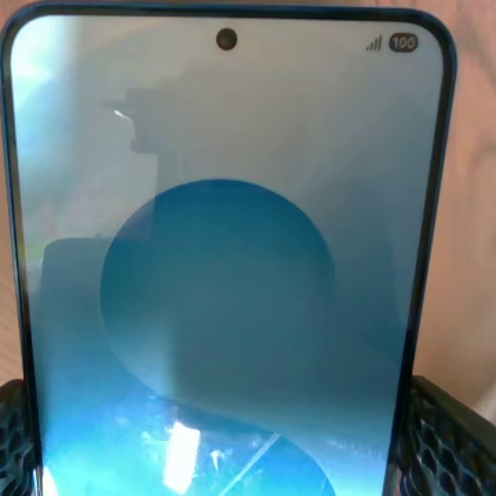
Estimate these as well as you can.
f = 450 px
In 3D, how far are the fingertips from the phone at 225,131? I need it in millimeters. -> 57
